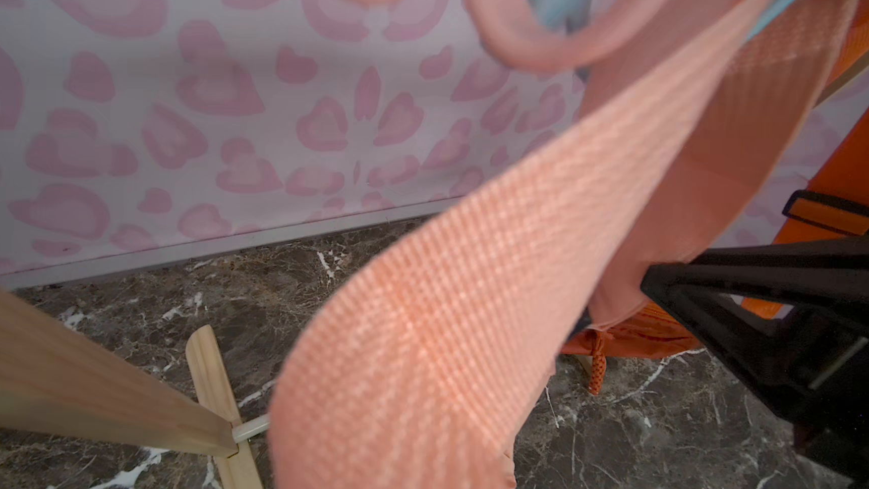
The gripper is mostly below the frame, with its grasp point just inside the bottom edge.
Give the horizontal offset in the image from the fingertips to the wooden post at pixel (9, 370).
A. left by 8.4 centimetres
B. right by 8.4 centimetres
A
Camera frame question: should the TCP go up or down to point at the wooden post at pixel (9, 370)?
A. up
B. down
A
